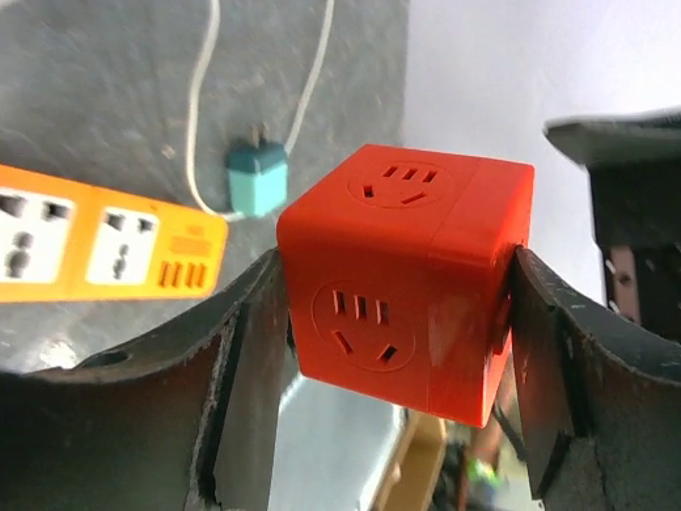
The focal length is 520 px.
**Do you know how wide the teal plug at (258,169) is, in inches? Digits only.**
1.7

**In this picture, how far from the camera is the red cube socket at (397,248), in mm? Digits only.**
119

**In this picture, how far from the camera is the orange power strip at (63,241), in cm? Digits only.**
20.5

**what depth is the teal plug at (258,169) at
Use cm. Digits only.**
34.8

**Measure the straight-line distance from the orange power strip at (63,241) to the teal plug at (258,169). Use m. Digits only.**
0.152

